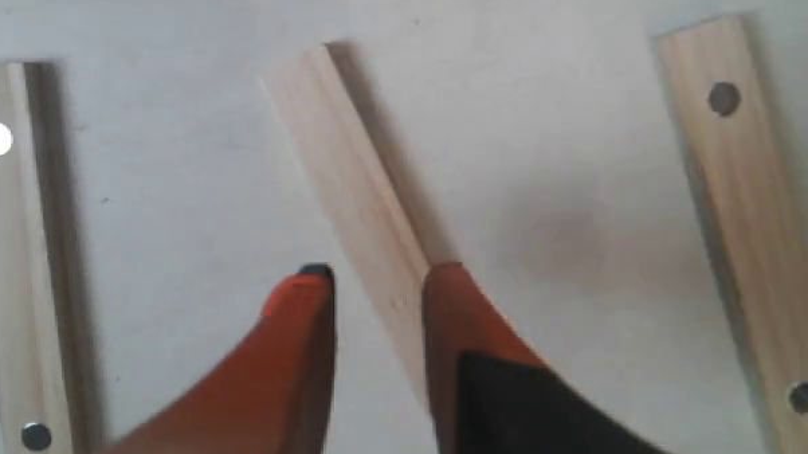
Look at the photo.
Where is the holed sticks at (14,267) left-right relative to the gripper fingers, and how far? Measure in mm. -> 86 millimeters left.
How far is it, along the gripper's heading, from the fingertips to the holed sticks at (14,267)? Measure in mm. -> 34 millimeters.
